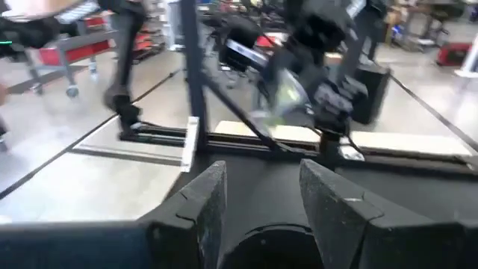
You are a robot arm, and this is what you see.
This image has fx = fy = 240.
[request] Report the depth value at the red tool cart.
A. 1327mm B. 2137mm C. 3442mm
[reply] C.
